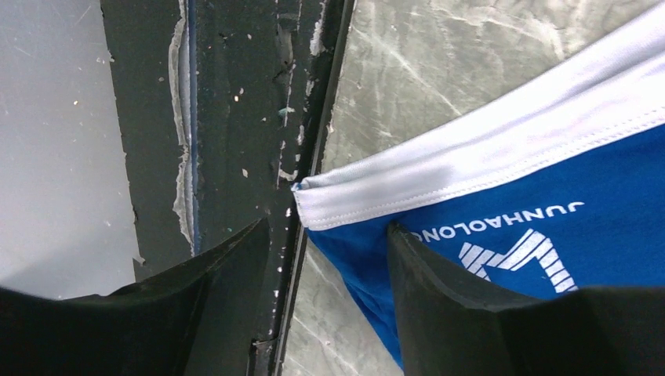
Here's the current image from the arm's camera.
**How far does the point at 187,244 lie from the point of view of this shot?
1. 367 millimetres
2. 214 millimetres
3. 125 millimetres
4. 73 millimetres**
2

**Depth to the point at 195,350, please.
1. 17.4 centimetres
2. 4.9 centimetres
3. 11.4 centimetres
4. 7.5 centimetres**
4

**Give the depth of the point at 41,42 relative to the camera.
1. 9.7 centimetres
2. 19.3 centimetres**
2

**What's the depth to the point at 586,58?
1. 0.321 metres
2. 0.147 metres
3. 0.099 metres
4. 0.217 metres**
3

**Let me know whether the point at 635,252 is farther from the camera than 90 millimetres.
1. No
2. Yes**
2

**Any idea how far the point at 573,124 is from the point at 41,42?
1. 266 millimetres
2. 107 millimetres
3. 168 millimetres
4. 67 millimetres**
1

